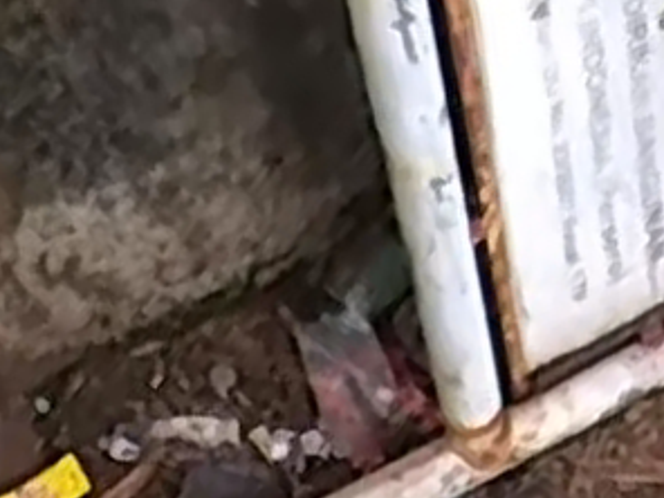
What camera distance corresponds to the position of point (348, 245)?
1.617 meters

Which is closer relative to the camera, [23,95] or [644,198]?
[23,95]

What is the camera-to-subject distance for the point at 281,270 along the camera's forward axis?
1.554m

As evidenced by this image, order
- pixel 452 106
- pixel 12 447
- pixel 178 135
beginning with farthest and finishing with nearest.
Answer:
pixel 12 447, pixel 178 135, pixel 452 106

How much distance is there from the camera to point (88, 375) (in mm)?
1526

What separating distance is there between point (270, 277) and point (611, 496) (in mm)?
390

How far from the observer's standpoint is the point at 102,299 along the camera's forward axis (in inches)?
57.47

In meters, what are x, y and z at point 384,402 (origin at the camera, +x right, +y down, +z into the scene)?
(0.051, 0.148, 1.516)

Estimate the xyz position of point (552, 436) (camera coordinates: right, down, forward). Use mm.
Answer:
(203, 172, 1442)

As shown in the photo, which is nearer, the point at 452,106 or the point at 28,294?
the point at 452,106

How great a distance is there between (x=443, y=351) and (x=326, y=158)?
22.8cm

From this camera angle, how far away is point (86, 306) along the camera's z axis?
4.785 ft

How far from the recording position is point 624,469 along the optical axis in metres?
1.469

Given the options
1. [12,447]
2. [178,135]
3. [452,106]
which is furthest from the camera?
[12,447]

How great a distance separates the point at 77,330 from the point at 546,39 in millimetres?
531

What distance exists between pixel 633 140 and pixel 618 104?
0.137 ft

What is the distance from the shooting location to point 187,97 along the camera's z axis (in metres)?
1.325

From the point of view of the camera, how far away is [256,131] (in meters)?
1.407

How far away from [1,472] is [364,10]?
624mm

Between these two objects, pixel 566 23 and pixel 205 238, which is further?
pixel 205 238

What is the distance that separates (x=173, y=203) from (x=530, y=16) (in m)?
0.385

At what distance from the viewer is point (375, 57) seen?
114.3 cm

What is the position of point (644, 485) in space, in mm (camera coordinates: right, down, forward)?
(292, 221, 1457)
